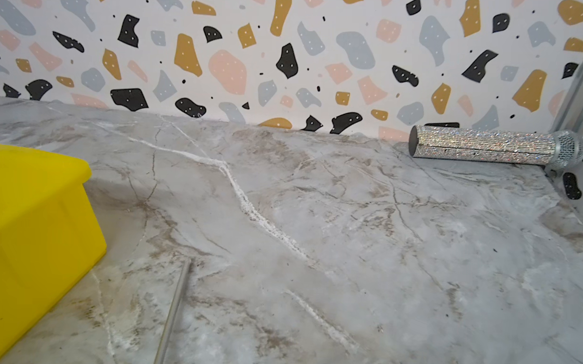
**Question:** Find the real distance, not the image one, between the glittery silver cylinder located at (491, 147) and the spot at (160, 76). No need to be exact. Spell it out.
**Answer:** nineteen inches

**Question:** Estimate the distance from the camera to the silver shaft located at (171, 314). No need to be exact. Spell it out.
**Answer:** nine inches

